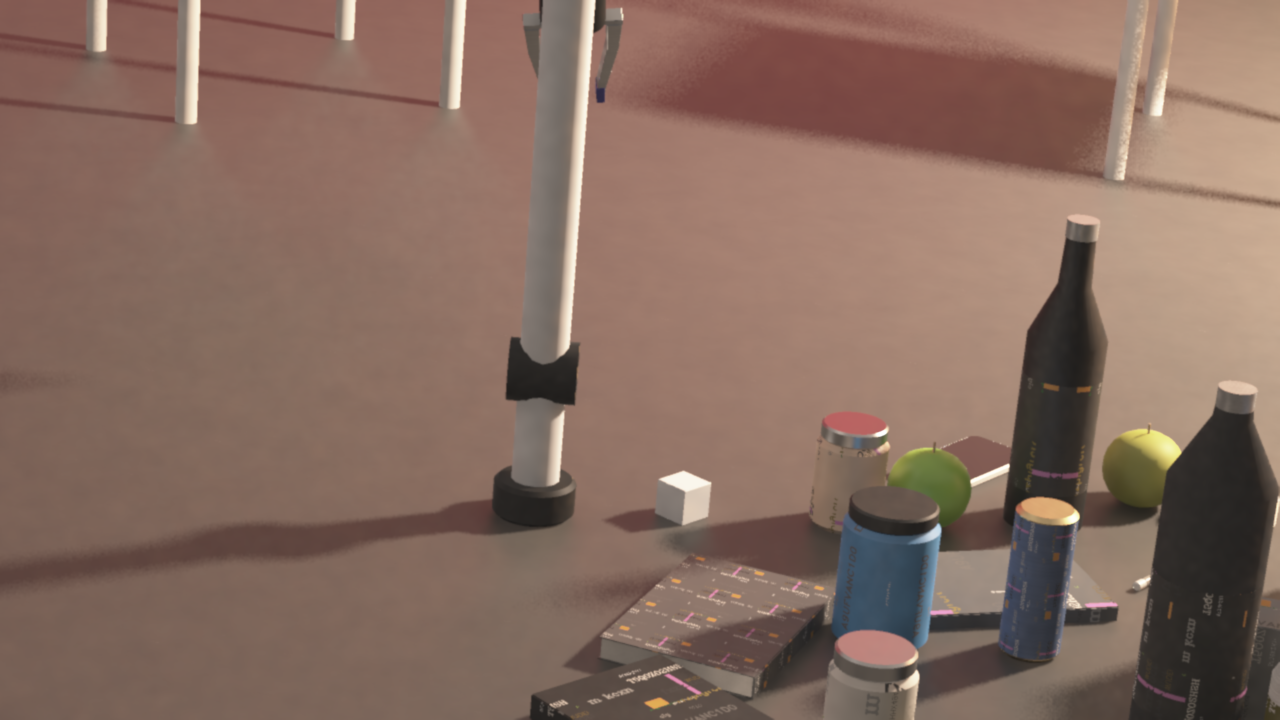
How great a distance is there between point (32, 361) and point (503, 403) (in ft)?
1.579

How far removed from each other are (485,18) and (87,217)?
1216 mm

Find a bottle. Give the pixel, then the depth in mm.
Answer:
(1208, 569), 2256 mm

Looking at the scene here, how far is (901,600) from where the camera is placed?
2448mm

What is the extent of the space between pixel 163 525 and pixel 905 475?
682mm

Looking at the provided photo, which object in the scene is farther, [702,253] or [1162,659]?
[702,253]

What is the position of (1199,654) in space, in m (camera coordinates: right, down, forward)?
(0.438, 0.230, 2.280)

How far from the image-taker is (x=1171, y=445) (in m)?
2.811

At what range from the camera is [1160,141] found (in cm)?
413.7

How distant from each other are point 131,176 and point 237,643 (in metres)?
1.310

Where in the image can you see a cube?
(682, 498)

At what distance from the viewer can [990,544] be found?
2.717 metres

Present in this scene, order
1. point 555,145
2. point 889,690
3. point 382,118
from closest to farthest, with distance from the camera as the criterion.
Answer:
point 889,690 < point 555,145 < point 382,118

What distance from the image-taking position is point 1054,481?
107.41 inches

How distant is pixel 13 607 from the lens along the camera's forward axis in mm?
2425

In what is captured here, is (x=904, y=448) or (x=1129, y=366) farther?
(x=1129, y=366)

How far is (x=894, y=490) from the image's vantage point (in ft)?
8.159

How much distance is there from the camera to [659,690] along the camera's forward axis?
232.9cm

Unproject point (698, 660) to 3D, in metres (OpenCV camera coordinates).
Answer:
(0.048, 0.246, 2.388)
